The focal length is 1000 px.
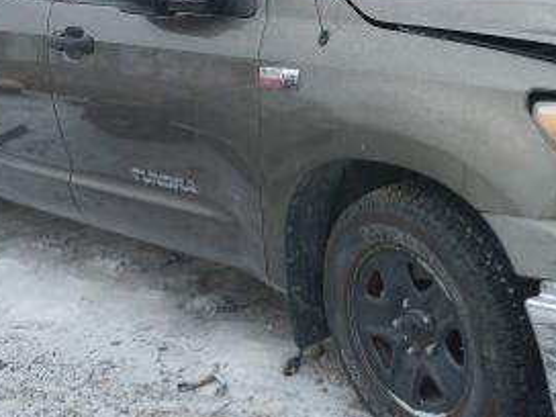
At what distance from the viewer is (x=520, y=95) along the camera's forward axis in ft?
8.27

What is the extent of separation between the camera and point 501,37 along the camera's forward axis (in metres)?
2.62

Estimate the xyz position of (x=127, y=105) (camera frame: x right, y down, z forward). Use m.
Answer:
(-0.55, -0.38, 3.75)

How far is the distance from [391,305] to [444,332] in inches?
8.0

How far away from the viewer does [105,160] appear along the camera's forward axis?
4.01 metres

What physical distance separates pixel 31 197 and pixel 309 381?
1.67 meters

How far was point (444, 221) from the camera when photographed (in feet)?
8.98

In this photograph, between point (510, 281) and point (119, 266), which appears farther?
point (119, 266)

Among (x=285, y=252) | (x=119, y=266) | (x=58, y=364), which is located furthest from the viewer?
(x=119, y=266)

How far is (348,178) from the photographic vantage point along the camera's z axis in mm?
3165

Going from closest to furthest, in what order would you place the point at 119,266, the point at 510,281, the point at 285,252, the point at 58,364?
the point at 510,281, the point at 285,252, the point at 58,364, the point at 119,266

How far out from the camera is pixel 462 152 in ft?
8.56

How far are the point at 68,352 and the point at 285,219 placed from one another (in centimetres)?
141

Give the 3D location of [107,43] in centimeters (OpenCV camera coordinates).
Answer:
(-63, -61, 378)

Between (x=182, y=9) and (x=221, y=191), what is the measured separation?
0.64 meters

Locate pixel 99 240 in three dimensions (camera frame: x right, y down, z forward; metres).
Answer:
(-0.95, 0.17, 5.47)

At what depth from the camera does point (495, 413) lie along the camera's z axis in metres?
2.78

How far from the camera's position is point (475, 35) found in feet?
8.79

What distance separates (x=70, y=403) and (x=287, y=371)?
806 millimetres

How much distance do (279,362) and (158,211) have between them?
2.43 ft

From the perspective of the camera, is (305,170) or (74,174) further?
(74,174)

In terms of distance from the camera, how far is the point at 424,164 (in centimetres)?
272

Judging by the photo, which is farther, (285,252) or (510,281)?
(285,252)
